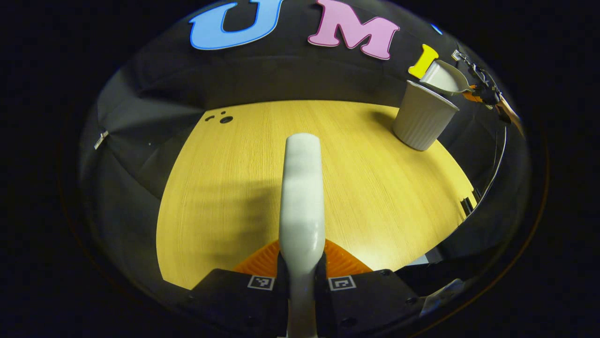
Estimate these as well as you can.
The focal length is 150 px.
Guess how far the small broom @ column 302, row 188 is from the lens. Report lengths in cm.

12

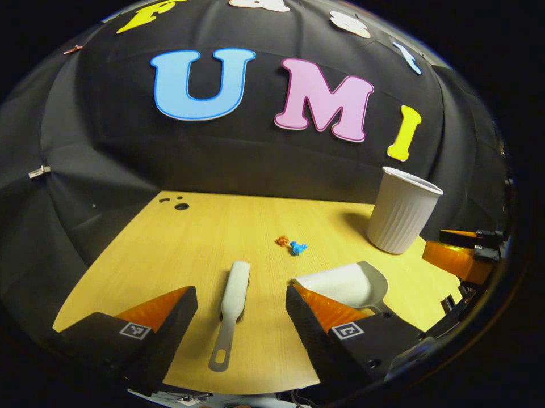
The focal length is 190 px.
Guess how far point column 325, row 331 is from the lens. Report lengths in cm.

7

